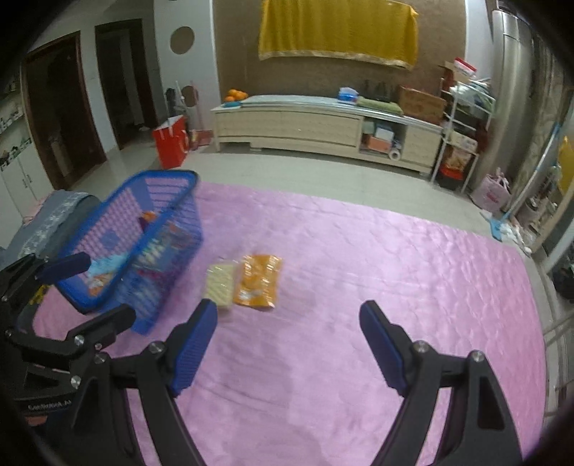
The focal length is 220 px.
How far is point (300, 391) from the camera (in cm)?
22.0
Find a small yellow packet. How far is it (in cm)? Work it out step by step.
Location: (255, 290)
Edge pixels: (240, 278), (276, 283)
Apparent size = √((276 − 240)² + (283 − 278)²) = 36 px
Physical size ≈ 5.7 cm
Depth = focal length × physical size ÷ apparent size = 220 × 5.7 ÷ 36 = 34.8 cm
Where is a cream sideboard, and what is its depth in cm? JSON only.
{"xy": [321, 125], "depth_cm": 135.9}
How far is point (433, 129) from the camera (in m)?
1.117
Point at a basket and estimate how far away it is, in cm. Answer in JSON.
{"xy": [154, 253], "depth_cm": 25.1}
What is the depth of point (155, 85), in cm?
221.9
